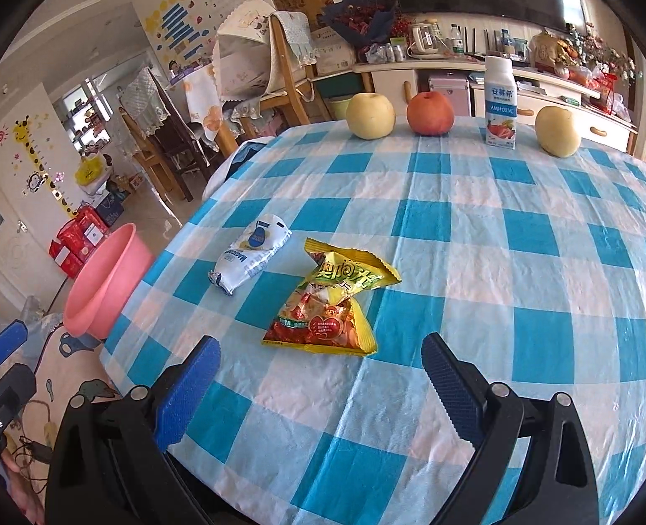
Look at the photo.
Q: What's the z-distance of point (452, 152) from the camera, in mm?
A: 293 mm
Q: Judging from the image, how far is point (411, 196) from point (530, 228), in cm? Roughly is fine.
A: 13 cm
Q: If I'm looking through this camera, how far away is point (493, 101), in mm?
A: 233 mm
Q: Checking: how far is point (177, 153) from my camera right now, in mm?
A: 1302 mm
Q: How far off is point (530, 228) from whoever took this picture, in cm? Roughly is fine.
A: 18 cm
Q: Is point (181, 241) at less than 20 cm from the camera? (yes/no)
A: no
